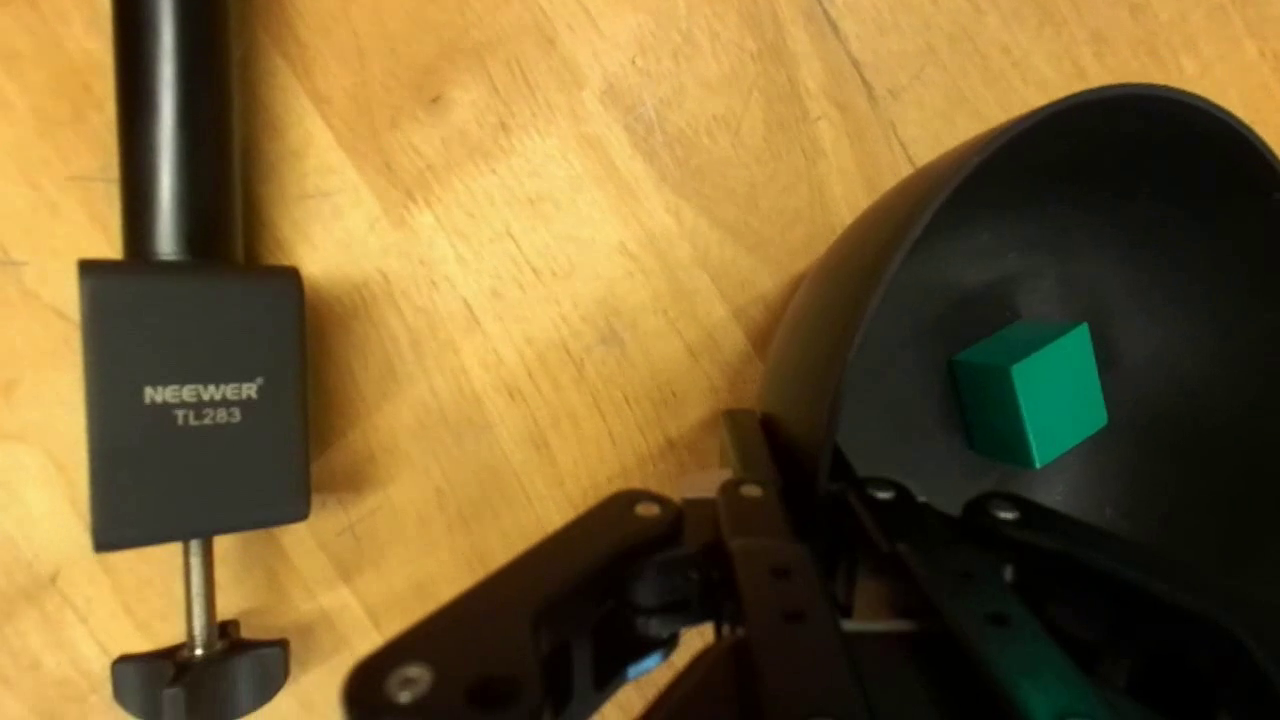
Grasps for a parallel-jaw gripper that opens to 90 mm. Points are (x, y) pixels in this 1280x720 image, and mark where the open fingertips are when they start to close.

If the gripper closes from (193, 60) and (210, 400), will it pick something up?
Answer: No

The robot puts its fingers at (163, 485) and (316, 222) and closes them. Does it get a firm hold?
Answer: No

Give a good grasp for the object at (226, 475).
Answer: [[171, 234], [264, 547]]

